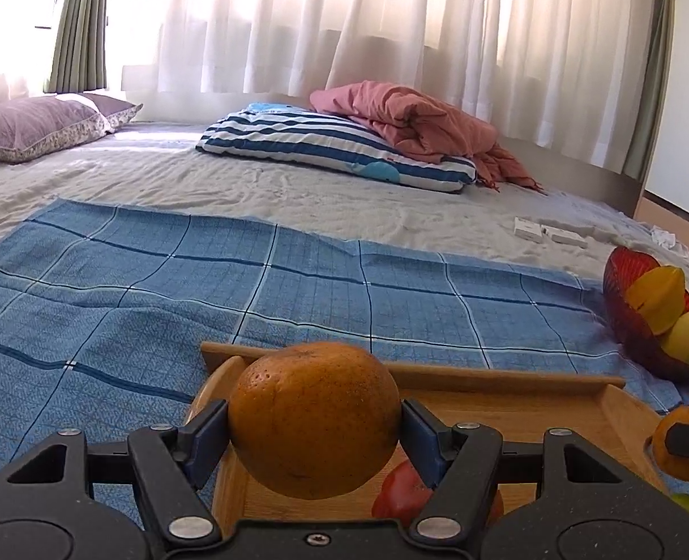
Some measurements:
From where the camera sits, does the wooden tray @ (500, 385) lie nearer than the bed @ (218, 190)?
Yes

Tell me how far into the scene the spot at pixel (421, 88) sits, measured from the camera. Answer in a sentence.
Its depth is about 147.7 centimetres.

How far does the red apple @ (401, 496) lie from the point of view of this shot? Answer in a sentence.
That's 18.4 centimetres.

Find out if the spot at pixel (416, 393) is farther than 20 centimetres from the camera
Yes

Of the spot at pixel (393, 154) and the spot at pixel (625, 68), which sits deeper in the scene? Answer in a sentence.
The more distant is the spot at pixel (625, 68).

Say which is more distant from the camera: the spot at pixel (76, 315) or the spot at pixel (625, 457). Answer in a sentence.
The spot at pixel (76, 315) is further.

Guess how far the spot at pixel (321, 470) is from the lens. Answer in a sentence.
Its depth is about 12.0 centimetres.

